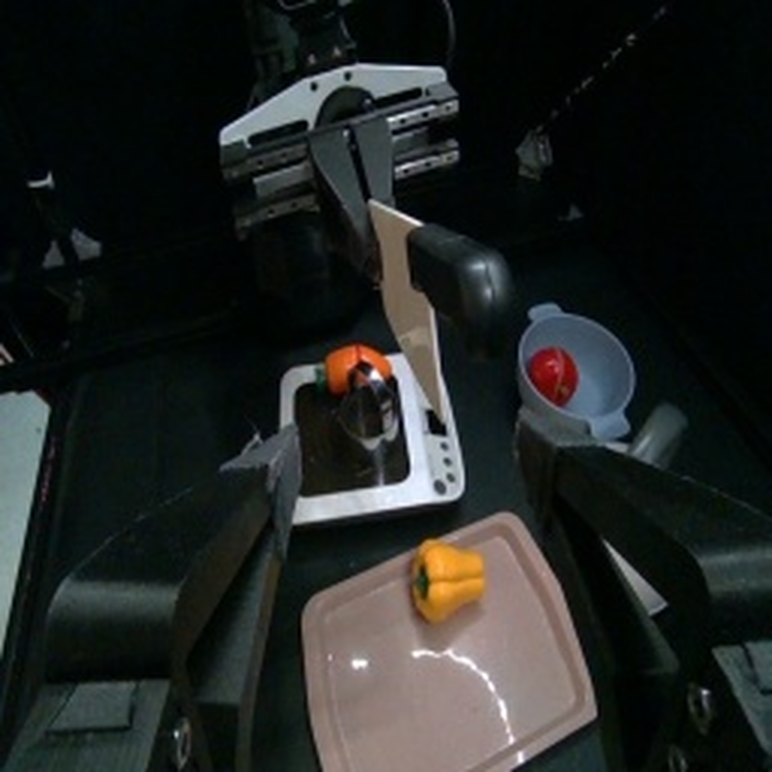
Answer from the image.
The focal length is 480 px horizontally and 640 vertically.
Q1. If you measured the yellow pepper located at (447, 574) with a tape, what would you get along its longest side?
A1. 0.062 metres.

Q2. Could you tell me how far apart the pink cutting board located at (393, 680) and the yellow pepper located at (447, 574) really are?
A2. 0.077 metres.

